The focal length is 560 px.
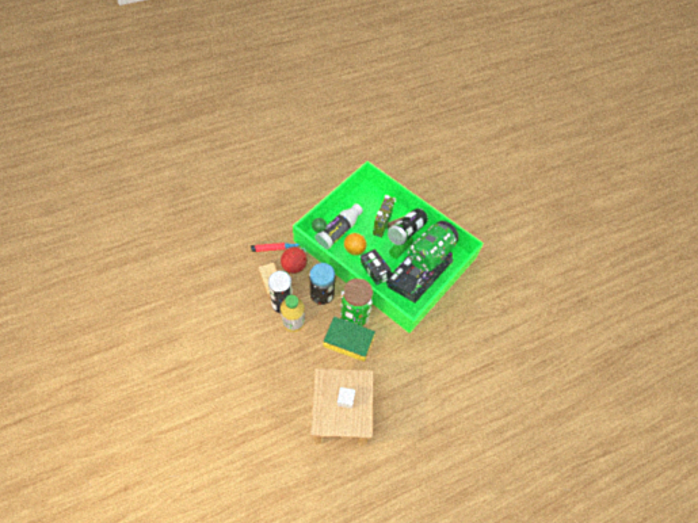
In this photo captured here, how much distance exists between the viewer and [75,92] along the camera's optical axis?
5.712 ft

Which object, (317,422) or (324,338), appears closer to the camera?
(317,422)

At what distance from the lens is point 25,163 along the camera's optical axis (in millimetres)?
1599

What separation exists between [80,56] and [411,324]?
138.1 cm

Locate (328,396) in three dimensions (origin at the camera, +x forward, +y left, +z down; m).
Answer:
(1.193, 0.043, 0.288)

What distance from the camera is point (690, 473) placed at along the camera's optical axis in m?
1.250

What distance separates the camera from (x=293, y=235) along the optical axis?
148.4 centimetres

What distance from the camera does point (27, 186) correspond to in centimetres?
156.1

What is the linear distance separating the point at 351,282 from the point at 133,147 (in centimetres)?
81.6

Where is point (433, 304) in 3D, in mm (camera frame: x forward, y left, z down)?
(1400, -212, 108)

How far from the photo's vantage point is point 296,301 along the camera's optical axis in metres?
1.290

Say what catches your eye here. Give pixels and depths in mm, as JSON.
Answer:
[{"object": "box", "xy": [416, 278], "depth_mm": 1407}, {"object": "jar", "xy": [357, 301], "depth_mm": 1279}, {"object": "can", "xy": [407, 226], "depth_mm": 1419}]

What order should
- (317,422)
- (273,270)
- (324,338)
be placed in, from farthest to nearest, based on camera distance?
(273,270) > (324,338) > (317,422)

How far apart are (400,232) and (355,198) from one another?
0.240 metres

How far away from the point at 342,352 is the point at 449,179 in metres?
0.632

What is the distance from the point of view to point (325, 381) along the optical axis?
1.209 metres

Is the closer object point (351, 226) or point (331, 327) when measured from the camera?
point (331, 327)

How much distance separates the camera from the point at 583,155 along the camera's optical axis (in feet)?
5.632
